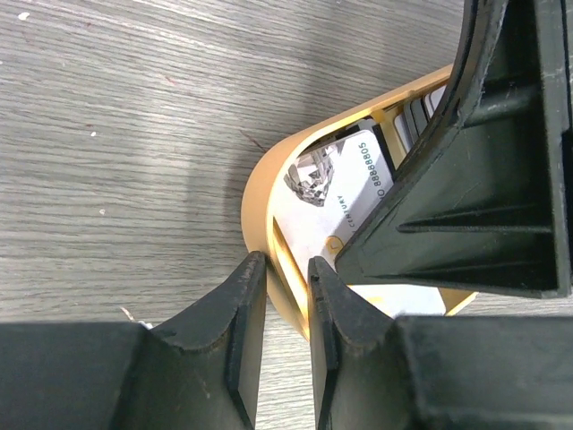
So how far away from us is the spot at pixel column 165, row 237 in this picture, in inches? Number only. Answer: 6.4
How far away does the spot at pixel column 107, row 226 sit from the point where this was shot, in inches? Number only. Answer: 6.1
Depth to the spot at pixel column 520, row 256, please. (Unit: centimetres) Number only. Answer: 12.9
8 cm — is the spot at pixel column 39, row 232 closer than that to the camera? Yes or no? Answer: no
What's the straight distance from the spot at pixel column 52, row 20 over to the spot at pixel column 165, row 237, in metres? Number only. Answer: 0.091
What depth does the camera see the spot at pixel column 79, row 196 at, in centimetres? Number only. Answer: 15.0
